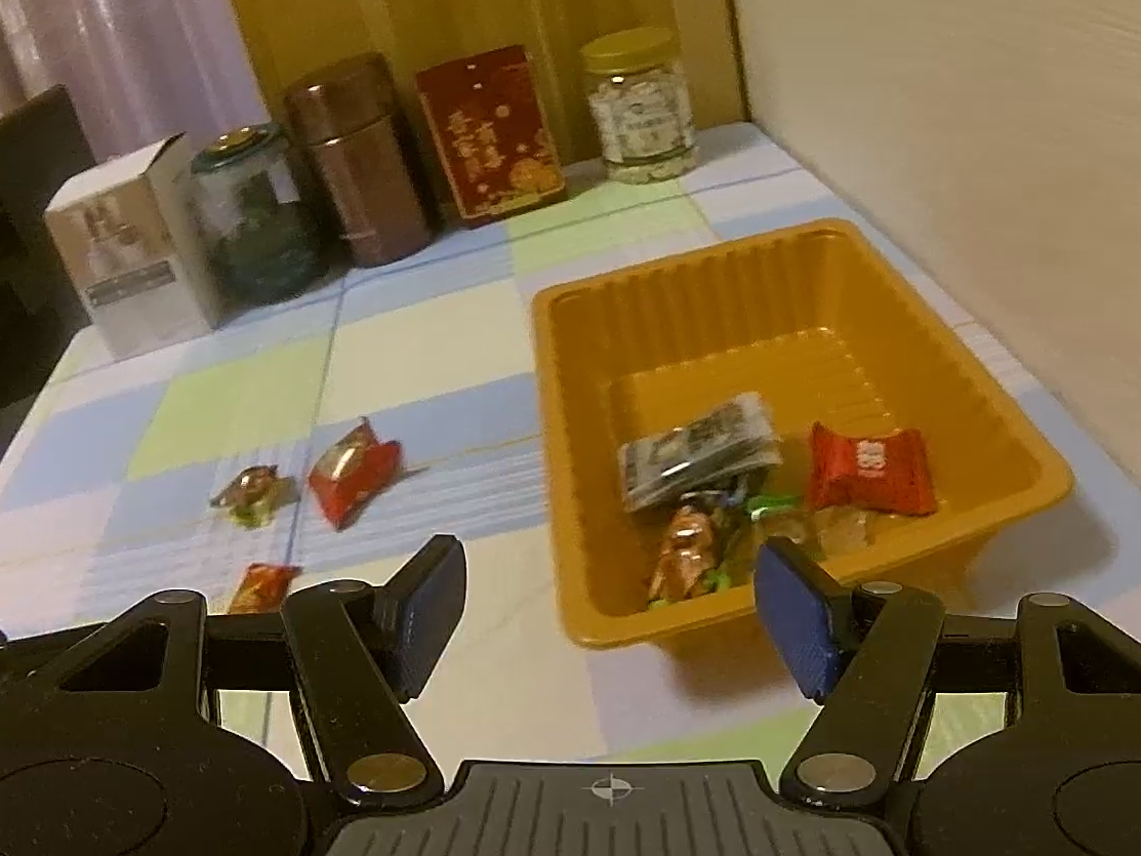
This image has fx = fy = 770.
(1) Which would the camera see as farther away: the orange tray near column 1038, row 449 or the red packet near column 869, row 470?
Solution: That would be the red packet.
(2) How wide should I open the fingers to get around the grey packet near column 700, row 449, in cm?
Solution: My estimate is 3.5 centimetres.
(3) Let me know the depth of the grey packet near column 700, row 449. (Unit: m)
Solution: 0.376 metres.
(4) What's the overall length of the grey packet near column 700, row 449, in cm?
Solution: Maybe 8.2 centimetres.
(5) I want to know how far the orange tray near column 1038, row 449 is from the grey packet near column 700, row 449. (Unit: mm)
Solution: Roughly 162 millimetres in a straight line.
